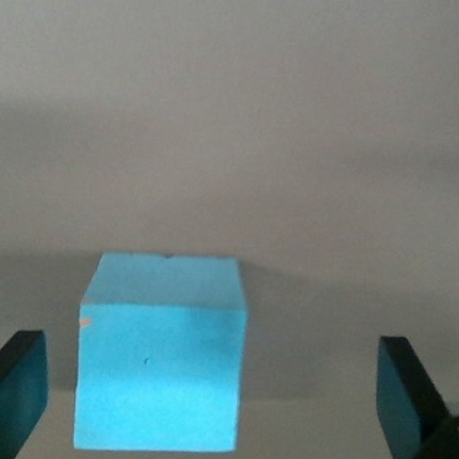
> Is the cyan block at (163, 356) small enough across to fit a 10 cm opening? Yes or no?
Yes
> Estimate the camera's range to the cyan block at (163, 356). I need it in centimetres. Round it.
About 21 cm
